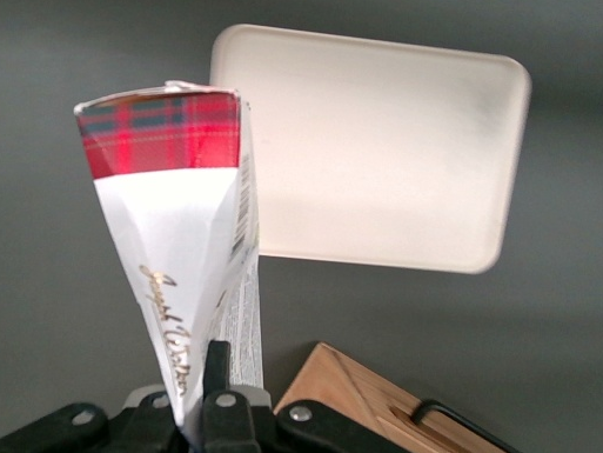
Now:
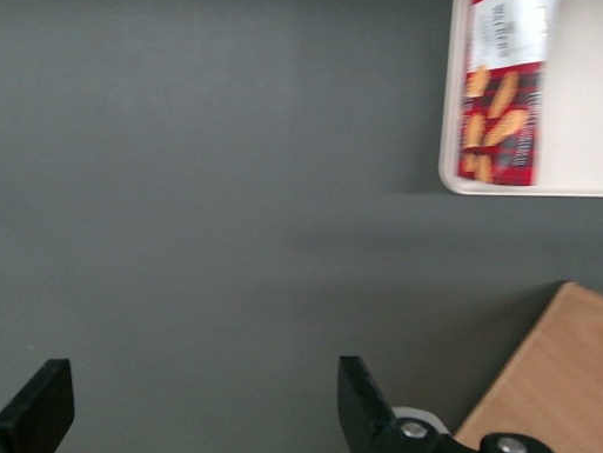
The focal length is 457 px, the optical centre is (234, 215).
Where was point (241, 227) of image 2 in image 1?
out of view
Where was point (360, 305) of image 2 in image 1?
[121, 360]
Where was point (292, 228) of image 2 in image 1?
[49, 276]
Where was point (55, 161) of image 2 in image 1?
out of view
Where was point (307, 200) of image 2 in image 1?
[66, 247]
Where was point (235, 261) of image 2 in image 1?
out of view
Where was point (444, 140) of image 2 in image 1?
hidden
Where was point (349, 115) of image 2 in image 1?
hidden
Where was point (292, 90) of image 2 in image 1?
[52, 130]
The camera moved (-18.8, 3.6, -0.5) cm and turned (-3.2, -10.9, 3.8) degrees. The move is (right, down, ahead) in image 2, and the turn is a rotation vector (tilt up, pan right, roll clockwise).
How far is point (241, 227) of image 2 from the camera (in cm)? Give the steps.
Same point in image 1: out of view, so can't triangulate
Depth ≈ 60.7 cm
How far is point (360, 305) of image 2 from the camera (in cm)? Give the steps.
Same point in image 1: (121, 360)
Lens distortion: small
With the camera's turn undone = (121, 360) rotated by (3.2, 10.9, -3.8) degrees = (220, 333)
Shift in x = 220 − 360 = -140 px
Pixels from centre = 220 − 234 = -14 px
Depth = (focal length × move right − pixels from centre × move ahead) / shift = (457 × (-18.8) − (-14) × (-0.5)) / (-140) = (-8591.6 − 7) / (-140) = -8598.6 / (-140) = 61.4 cm
